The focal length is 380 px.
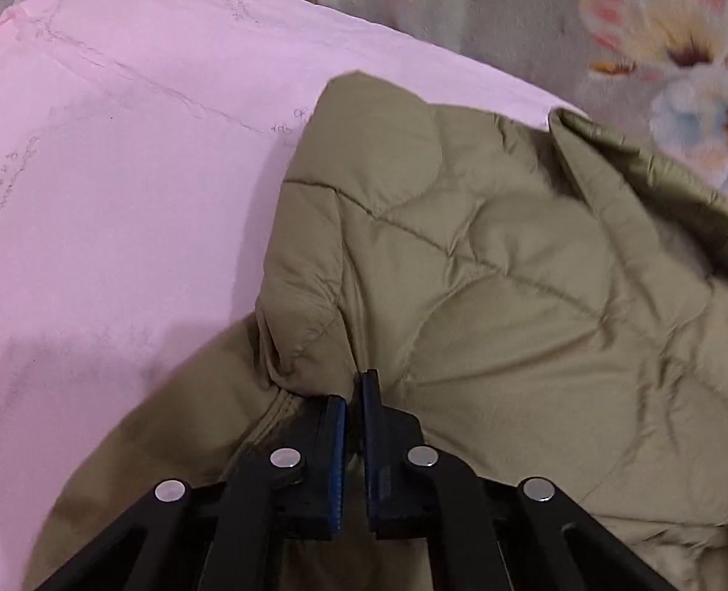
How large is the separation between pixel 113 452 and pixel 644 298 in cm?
23.4

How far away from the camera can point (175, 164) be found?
0.581 ft

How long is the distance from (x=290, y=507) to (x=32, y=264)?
157 mm

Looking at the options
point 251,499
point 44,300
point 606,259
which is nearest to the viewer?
point 251,499

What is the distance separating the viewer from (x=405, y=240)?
0.471 ft

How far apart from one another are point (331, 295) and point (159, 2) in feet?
1.171

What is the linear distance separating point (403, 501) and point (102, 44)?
356 mm

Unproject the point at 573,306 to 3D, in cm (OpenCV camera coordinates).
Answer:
(8.7, 0.5, 14.0)

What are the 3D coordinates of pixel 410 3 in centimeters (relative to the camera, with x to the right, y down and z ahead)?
(5.4, -31.7, 31.7)

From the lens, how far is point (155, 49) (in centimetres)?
21.5

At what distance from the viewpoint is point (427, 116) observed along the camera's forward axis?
18.4 centimetres

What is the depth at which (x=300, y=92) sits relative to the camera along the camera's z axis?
0.788 feet

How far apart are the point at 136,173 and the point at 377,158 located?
127 mm

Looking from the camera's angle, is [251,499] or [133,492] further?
[133,492]

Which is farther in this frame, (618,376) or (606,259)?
(606,259)

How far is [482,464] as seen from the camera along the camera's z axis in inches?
4.24

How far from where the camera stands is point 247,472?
0.222ft

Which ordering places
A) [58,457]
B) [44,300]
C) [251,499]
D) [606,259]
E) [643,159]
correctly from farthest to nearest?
[643,159] → [606,259] → [44,300] → [58,457] → [251,499]

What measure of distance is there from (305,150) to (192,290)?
0.078 meters

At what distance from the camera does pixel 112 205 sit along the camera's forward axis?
0.151 m

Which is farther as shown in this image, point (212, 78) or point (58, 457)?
point (212, 78)

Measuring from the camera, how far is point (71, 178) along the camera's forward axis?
151mm

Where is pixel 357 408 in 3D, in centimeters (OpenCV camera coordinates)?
(-0.2, 3.3, 10.7)
